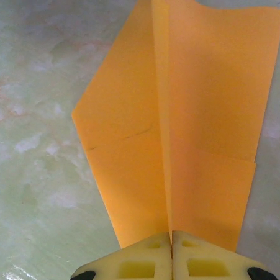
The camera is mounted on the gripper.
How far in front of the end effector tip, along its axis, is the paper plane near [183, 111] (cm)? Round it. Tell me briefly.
Around 5 cm to go.
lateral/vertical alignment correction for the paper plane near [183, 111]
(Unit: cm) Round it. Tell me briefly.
That's 1 cm to the right and 4 cm up.
